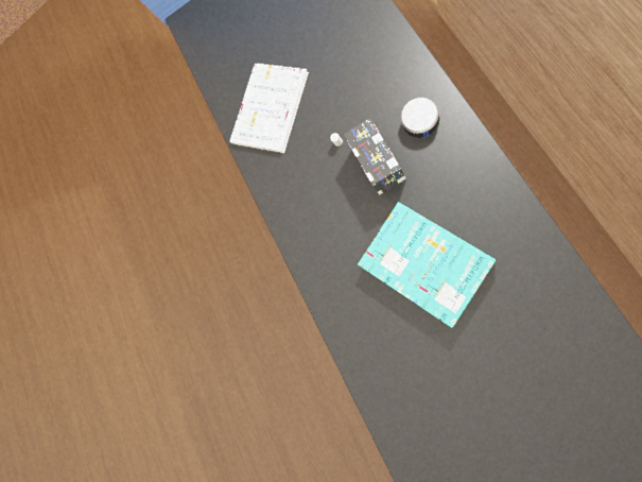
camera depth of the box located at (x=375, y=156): 0.9 m
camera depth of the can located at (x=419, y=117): 1.0 m
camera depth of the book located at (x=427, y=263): 0.9 m
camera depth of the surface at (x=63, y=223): 2.3 m
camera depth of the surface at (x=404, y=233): 0.9 m
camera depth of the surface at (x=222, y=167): 2.0 m
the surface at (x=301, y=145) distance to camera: 1.1 m
